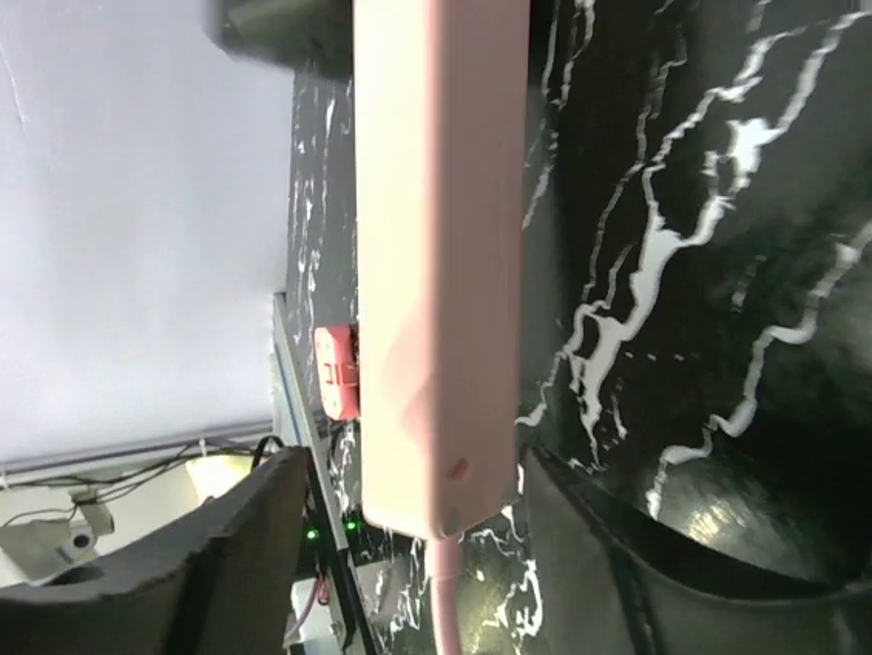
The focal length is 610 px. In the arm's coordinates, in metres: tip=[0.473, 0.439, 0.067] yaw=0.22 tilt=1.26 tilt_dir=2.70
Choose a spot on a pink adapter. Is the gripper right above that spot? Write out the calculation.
Pink adapter: at (439, 62)
Where the gripper would land: (448, 451)
Offset right in the picture ≈ 0.001 m
Offset up in the picture ≈ 0.090 m
Picture right, in the arm's axes = (cos(yaw), sin(yaw)) = (cos(0.22), sin(0.22)) = (0.976, 0.218)
Picture up, in the arm's axes = (-sin(yaw), cos(yaw)) = (-0.218, 0.976)
Move = offset right · picture right + offset up · picture up = 0.001 · (0.976, 0.218) + 0.090 · (-0.218, 0.976) = (-0.019, 0.088) m
Goal = tip + move = (0.473, 0.439) + (-0.019, 0.088) = (0.454, 0.527) m
Distance to move = √((-0.019)² + 0.088²) = 0.090 m
Lined up (within 0.02 m)? 0.090 ≥ 0.02, so no
